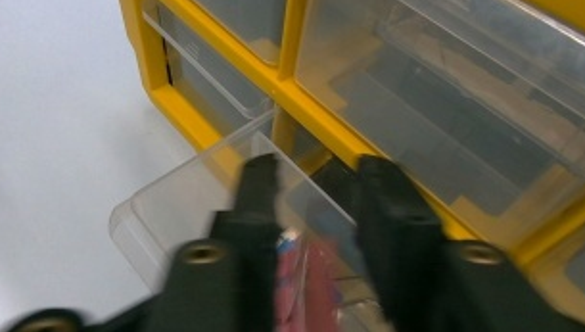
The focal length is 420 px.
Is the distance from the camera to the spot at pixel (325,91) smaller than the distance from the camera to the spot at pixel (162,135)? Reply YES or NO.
YES

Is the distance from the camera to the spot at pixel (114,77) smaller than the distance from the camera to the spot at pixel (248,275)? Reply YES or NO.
NO

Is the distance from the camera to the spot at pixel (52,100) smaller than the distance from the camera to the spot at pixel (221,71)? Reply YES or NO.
NO

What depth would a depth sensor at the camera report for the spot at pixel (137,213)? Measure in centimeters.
~16.3 cm

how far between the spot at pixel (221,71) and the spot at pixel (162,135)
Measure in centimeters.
~11.7 cm

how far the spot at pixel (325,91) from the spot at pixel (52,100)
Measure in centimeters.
~25.4 cm

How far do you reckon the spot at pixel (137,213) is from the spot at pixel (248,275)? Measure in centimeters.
~10.4 cm

